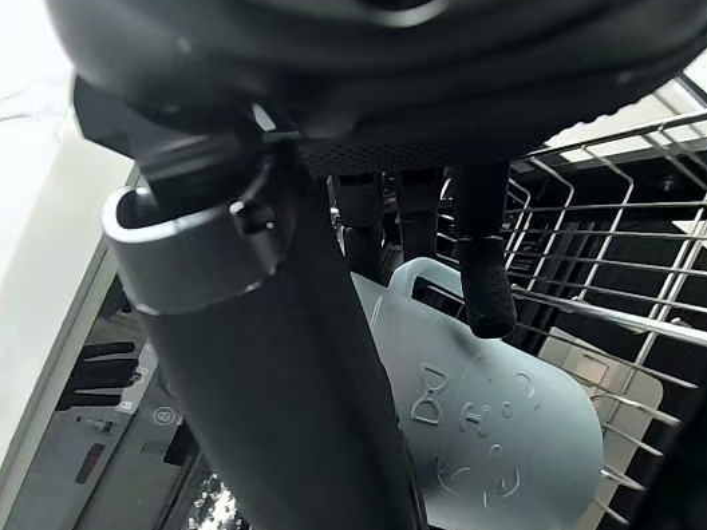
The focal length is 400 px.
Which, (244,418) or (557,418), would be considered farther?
(557,418)

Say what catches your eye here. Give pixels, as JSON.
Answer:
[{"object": "handle", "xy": [435, 271]}]

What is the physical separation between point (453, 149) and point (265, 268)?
0.037m

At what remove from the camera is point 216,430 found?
73mm

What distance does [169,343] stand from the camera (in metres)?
0.066

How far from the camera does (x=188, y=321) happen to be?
6.4 centimetres

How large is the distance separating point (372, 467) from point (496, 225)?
0.085 meters

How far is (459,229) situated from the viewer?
0.137 m

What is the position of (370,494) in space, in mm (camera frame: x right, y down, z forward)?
(4, 50, 84)

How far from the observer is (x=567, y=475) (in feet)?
0.401

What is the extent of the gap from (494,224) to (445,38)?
9.4cm

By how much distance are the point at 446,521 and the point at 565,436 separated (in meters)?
0.046

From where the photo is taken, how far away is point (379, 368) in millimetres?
85

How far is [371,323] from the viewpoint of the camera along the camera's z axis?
4.83 inches

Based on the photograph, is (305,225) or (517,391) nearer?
(305,225)

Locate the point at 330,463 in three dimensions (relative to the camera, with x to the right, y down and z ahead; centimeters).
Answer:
(-0.5, 3.9, 7.8)

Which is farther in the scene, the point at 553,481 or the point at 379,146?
the point at 553,481

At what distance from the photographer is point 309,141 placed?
6.3 centimetres
